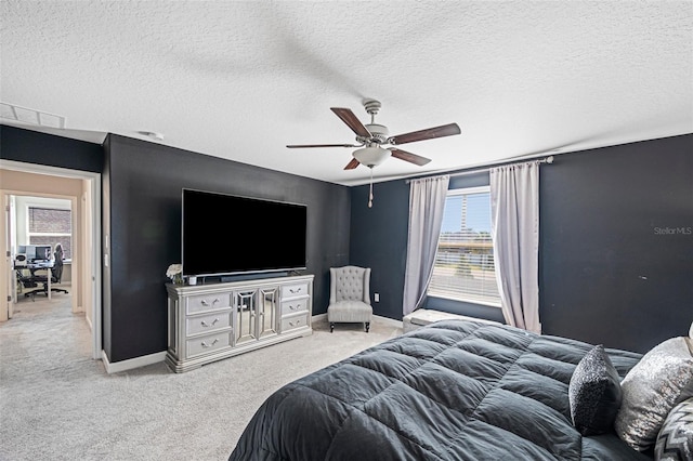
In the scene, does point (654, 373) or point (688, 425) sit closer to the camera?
point (688, 425)

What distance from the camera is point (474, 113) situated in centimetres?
244

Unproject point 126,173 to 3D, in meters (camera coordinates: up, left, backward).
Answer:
(0.59, 2.30, -3.21)

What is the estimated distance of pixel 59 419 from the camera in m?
2.32

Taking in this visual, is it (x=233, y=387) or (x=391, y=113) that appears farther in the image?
(x=233, y=387)

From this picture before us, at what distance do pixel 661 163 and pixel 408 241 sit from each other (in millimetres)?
2890

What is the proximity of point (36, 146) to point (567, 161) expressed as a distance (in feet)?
18.2

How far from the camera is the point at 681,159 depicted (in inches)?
112

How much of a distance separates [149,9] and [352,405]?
2006 millimetres

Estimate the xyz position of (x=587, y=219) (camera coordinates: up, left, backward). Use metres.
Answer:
(0.12, -2.63, -3.35)

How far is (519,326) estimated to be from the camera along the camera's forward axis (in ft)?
12.0

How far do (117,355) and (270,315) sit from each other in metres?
1.62

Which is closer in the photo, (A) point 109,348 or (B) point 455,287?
(A) point 109,348

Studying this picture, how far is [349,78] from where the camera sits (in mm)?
1936

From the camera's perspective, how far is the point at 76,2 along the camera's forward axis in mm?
1355

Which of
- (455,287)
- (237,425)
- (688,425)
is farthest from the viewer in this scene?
(455,287)

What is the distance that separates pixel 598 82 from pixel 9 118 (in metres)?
4.53

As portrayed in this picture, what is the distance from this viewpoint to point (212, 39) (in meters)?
1.59

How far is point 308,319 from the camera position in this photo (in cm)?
447

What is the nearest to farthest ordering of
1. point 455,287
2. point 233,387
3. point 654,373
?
point 654,373 → point 233,387 → point 455,287

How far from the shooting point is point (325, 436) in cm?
125

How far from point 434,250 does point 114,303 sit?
13.0 ft

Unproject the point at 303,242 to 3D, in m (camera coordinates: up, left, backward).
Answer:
(-0.19, 0.64, -4.57)
